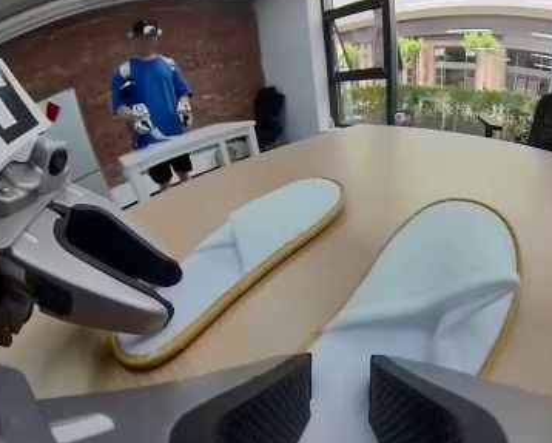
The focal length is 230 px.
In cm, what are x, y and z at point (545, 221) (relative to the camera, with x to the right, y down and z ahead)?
(26.0, -0.6, 12.9)

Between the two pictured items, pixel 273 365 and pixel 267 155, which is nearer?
pixel 273 365

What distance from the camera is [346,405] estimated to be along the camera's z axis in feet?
0.285

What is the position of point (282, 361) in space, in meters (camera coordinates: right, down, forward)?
(0.000, 0.061, 0.093)

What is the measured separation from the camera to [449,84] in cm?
158.6

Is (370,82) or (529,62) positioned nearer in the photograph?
(529,62)

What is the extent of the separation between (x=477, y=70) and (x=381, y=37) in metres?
1.047

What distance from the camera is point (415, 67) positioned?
1.779 metres

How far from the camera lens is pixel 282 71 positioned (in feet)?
9.541

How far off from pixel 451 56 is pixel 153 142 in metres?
2.515

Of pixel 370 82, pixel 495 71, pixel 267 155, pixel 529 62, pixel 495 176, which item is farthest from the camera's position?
pixel 370 82

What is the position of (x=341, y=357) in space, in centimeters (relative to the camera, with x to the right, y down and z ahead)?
(3.0, 7.0, 10.3)

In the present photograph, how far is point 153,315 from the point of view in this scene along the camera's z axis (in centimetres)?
13.4

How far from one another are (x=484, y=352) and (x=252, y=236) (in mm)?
188

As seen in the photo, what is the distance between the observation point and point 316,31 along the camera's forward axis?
2320 mm

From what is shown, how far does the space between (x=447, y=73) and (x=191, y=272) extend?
8.325 ft

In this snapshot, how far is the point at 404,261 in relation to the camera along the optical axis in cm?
12.5

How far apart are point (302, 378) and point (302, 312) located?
45 mm

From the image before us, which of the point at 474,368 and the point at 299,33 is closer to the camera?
the point at 474,368

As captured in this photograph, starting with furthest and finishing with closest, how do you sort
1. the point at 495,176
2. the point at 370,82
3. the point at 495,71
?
the point at 370,82 → the point at 495,71 → the point at 495,176

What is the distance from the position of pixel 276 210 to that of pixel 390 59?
257.9 cm

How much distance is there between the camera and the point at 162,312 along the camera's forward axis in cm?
13.9

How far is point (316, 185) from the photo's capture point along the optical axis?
10.40 inches
